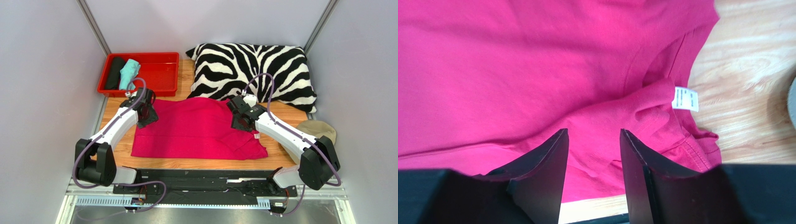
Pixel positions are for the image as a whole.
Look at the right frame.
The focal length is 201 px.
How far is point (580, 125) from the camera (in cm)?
22.3
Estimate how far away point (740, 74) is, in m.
0.225
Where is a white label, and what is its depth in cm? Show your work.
Position in the image: (685, 99)
Edge pixels: (685, 109), (687, 88)
Apparent size = sqrt((687 - 685)**2 + (109 - 88)**2) = 21 px
Physical size ~ 2.4 cm
Depth = focal length * physical size / apparent size = 201 * 2.4 / 21 = 23.0 cm
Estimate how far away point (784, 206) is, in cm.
3.0
